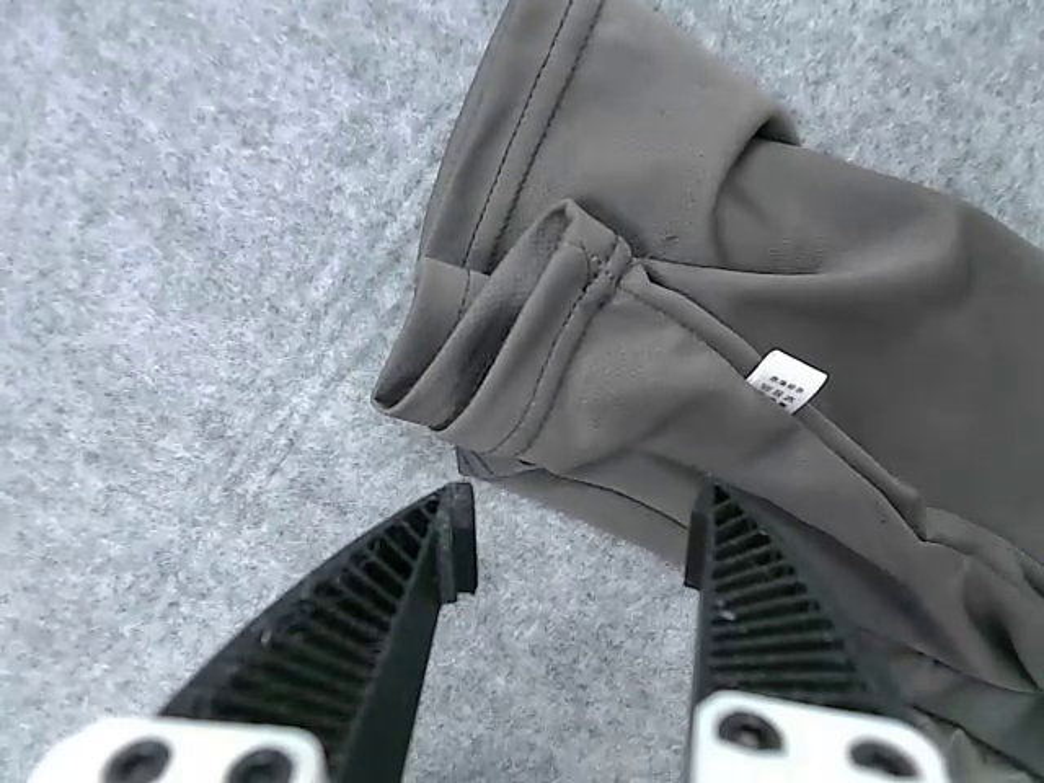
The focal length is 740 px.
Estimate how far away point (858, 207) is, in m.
0.184
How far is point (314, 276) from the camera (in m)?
0.197
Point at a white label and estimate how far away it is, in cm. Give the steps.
Position in the image: (785, 384)
Edges: (772, 398), (799, 360)
Span in pixels = sqrt((799 - 772)^2 + (398 - 360)^2) = 47 px
Actual span ≈ 1.1 cm
Distance from the camera = focal length * actual span / span in pixels = 740 * 1.1 / 47 = 17.3 cm
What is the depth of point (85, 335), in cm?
19.8
